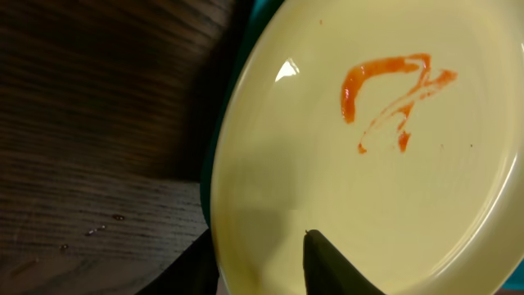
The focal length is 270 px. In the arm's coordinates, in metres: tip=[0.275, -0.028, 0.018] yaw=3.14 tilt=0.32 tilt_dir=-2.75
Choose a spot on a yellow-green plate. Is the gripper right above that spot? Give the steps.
Yellow-green plate: pixel (417, 209)
Spot straight below the gripper: (254, 229)
Error right in the image: about 0.087 m
Error up in the image: about -0.010 m, ignoring height (the point only appears above the landing spot because of the viewpoint)
Image right, in the arm's axes = (cos(yaw), sin(yaw)) = (cos(3.14), sin(3.14)) = (-1.000, 0.002)
Image up, in the arm's axes = (-sin(yaw), cos(yaw)) = (-0.002, -1.000)
Move = error right * image right + error up * image up = 0.087 * (-1.000, 0.002) + (-0.010) * (-0.002, -1.000) = (-0.087, 0.010) m
Goal = tip + move = (0.275, -0.028) + (-0.087, 0.010) = (0.188, -0.018) m
Length of the move = sqrt((-0.087)^2 + 0.010^2) = 0.088 m
Lined up (within 0.02 m)? 0.088 >= 0.02, so no
